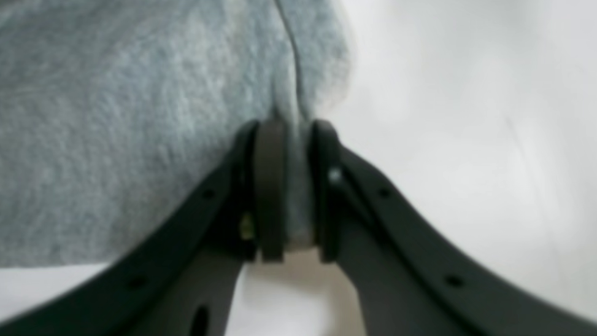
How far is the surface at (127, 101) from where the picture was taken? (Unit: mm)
~113 mm

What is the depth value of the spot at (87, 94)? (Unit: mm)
~115 mm

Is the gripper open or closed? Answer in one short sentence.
The gripper is closed on what's between its fingers.

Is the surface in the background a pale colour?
Yes, it's pale.

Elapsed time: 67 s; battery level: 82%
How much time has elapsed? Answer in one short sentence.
The elapsed time is 67 s.

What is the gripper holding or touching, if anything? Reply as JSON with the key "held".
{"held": "grey fabric"}

